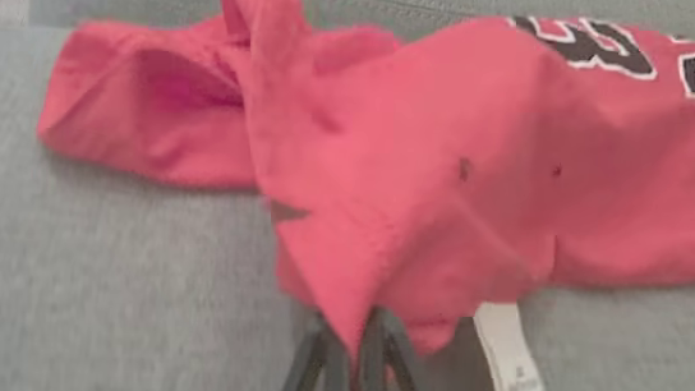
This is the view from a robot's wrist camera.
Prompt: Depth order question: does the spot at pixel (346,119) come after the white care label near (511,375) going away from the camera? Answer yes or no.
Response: yes

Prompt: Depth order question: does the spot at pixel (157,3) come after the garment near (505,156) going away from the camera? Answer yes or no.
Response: yes

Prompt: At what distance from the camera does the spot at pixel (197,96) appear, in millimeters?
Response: Looks like 184mm.

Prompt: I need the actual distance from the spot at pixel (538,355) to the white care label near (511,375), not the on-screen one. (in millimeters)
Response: ~29mm

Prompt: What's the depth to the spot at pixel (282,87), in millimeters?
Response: The camera is 162mm from the spot at pixel (282,87).

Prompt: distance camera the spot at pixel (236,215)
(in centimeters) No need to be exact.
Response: I'd say 18cm.

